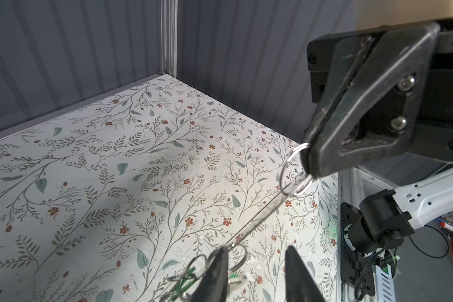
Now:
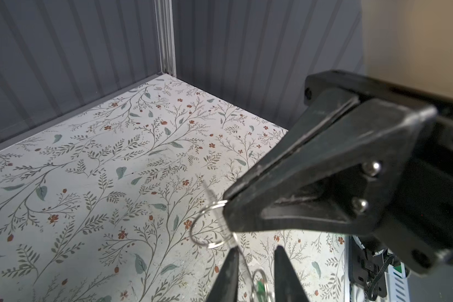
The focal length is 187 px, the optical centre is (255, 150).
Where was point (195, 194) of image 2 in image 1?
[196, 193]
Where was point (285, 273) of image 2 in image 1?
on the gripper
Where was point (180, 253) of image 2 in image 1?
[181, 250]
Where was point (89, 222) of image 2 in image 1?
[90, 216]
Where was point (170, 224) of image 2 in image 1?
[171, 221]
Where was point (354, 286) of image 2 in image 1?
[345, 285]
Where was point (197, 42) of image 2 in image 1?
[200, 45]
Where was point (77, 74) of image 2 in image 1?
[80, 68]
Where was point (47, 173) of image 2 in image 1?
[47, 165]
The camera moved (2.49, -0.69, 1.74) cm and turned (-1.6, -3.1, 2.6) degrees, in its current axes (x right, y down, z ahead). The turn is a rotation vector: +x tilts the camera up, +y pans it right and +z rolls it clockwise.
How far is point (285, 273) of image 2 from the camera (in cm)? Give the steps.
Match in image 1: it moves with the camera, so can't triangulate
Estimated depth ≈ 7.4 cm
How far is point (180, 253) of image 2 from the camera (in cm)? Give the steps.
Match in image 1: (181, 250)
Lens distortion: small, but non-square pixels can throw off triangulation
Estimated depth ≈ 32.2 cm
